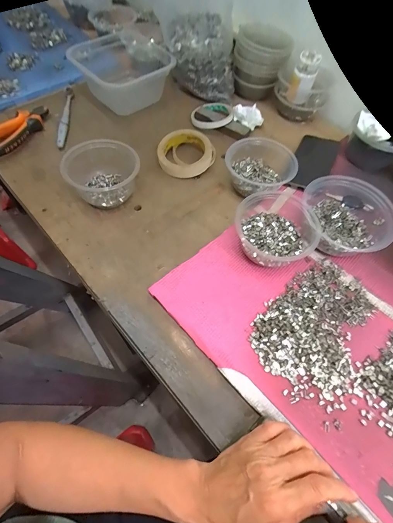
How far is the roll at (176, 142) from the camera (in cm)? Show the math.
Endpoints: (156, 153), (215, 153)
Physical size: about 11.1 cm
Apparent size = 215 - 156 = 59 px
Focal length: about 280 px
Distance from the camera = focal length * physical size / apparent size = 280 * 11.1 / 59 = 52.7 cm
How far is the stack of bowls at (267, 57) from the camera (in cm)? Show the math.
Endpoints: (256, 22), (256, 100)
Physical size: about 17.2 cm
Apparent size = 100 - 22 = 78 px
Distance from the camera = focal length * physical size / apparent size = 280 * 17.2 / 78 = 61.7 cm
